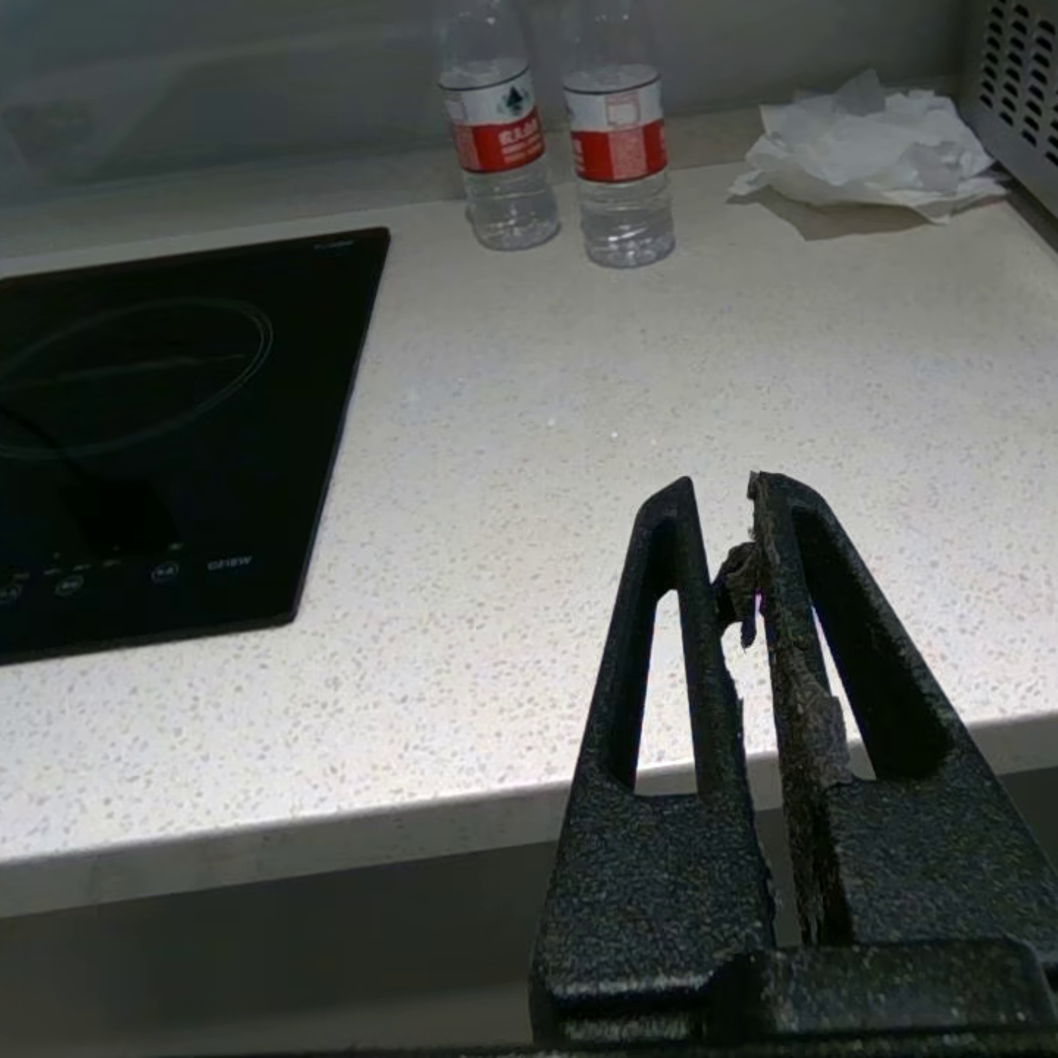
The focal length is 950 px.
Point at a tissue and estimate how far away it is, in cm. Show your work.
Location: (870, 149)
Edge pixels: (764, 127), (991, 158)
Span in the image = sqrt((991 - 764)^2 + (158 - 127)^2) = 229 px
True span ≈ 17.3 cm
Depth = focal length * true span / span in the image = 950 * 17.3 / 229 = 71.8 cm
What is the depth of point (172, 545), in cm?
46.8
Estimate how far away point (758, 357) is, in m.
0.56
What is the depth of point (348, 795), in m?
0.36
